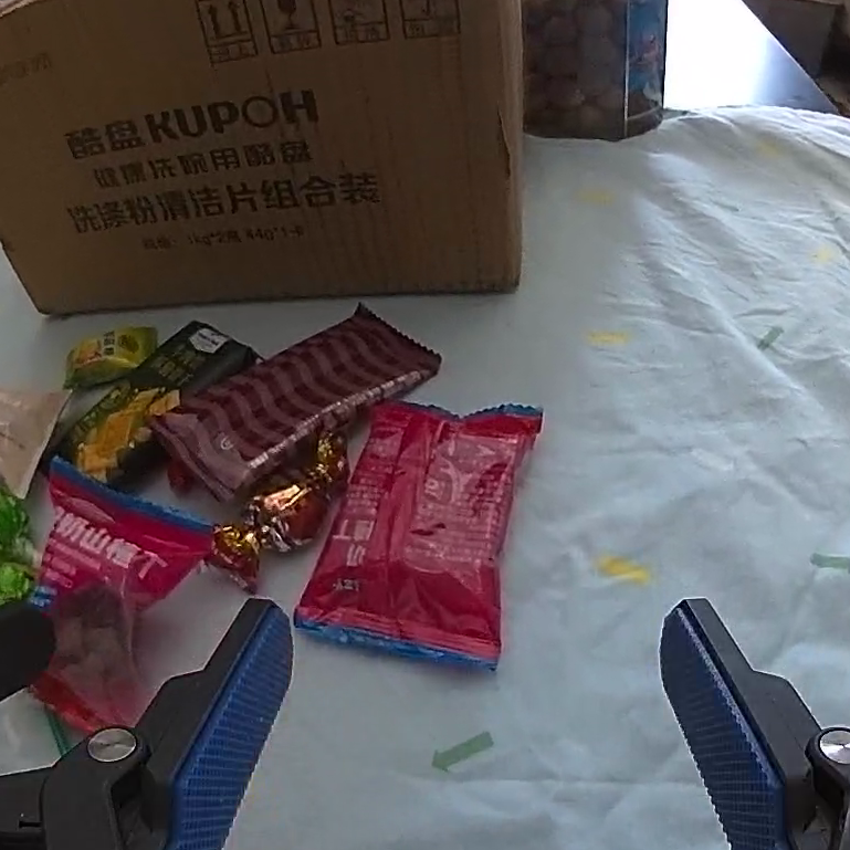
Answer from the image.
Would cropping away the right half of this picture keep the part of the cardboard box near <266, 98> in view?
Yes.
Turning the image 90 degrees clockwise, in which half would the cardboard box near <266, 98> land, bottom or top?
Top.
